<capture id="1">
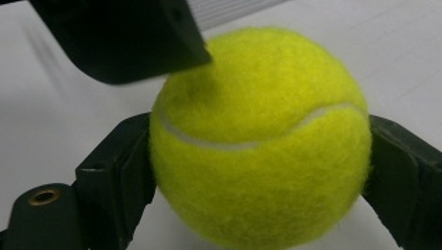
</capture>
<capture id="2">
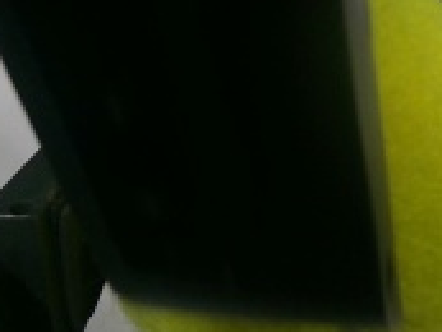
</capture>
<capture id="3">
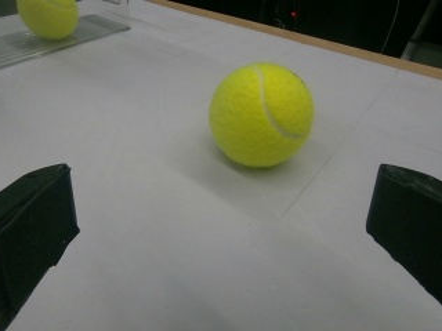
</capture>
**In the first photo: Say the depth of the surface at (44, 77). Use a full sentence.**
Seen from the camera, the surface at (44, 77) lies at a depth of 23.9 centimeters.

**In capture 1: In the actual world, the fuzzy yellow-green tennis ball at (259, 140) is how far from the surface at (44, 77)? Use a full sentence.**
The real-world distance between the fuzzy yellow-green tennis ball at (259, 140) and the surface at (44, 77) is approximately 23.7 centimeters.

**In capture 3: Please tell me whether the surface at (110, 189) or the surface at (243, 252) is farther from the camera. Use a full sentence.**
From the camera's viewpoint, the farther of the surface at (110, 189) and the surface at (243, 252) is the surface at (110, 189).

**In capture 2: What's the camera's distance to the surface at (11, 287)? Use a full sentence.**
The camera sees the surface at (11, 287) at a depth of 7.2 centimeters.

